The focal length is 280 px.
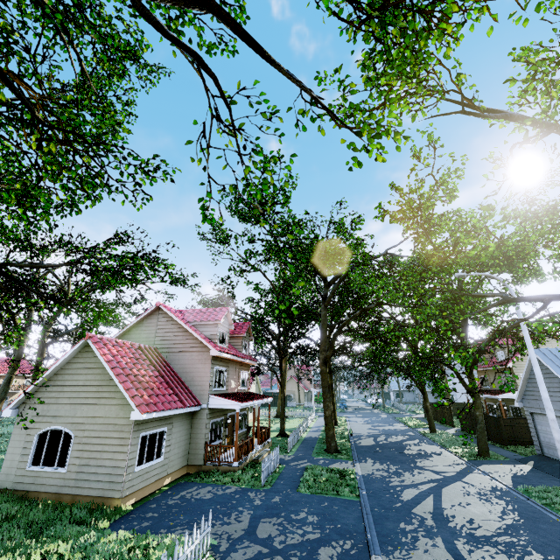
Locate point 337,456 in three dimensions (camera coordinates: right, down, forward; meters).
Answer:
(3.94, 12.13, 19.27)

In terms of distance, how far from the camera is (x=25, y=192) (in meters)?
6.33

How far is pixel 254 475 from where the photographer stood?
14453 mm

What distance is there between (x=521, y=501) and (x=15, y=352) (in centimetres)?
4609

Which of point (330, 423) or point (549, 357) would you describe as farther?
point (330, 423)

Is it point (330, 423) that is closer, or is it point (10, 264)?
point (10, 264)

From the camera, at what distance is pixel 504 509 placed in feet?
36.3

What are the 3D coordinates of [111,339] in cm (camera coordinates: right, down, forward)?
(-862, 302, 1433)

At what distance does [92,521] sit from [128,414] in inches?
136

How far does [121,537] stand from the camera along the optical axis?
8.17m

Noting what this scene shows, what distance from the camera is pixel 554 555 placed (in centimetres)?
809

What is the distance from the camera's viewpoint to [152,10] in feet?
22.9

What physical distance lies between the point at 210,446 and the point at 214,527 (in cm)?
635

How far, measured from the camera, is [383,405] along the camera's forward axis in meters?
60.2

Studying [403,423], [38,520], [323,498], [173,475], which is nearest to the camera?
[38,520]

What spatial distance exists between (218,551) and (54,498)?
7876 millimetres

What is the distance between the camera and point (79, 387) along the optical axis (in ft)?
41.3

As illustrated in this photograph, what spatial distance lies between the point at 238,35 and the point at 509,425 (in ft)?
97.7

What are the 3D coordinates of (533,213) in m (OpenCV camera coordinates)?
(8.57, -2.27, 9.48)

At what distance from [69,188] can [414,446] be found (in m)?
27.3

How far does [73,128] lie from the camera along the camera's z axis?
21.4ft

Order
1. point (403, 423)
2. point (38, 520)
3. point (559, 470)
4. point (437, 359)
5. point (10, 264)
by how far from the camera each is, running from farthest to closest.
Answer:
point (403, 423)
point (437, 359)
point (559, 470)
point (38, 520)
point (10, 264)
